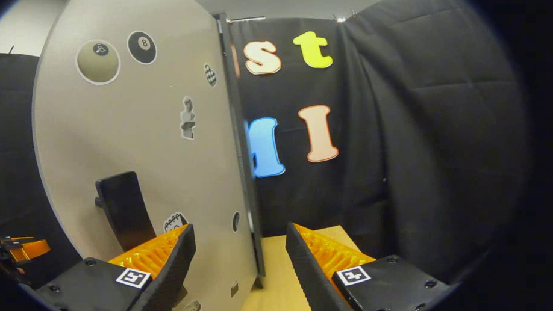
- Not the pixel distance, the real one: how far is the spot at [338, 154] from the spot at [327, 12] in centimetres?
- They're about 109.9 cm apart.
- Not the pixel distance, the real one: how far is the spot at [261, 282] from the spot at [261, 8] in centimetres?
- They're about 162.8 cm apart.
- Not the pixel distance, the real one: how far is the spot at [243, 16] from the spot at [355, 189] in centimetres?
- They're about 131.6 cm apart.
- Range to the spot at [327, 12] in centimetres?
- 95.8 cm or so.
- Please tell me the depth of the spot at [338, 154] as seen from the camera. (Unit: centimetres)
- Estimated at 97.2 cm.
